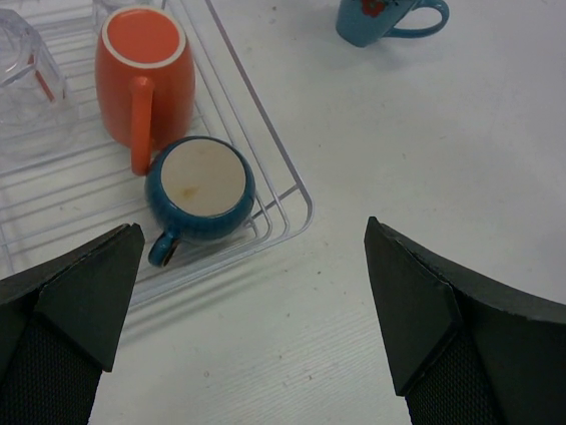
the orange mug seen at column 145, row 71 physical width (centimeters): 7.3
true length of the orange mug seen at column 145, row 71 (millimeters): 122
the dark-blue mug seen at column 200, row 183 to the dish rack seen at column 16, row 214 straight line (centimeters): 17.4
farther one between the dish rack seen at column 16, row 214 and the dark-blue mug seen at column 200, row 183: dish rack
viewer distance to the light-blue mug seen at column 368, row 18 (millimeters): 421
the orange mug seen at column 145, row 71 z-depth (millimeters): 265
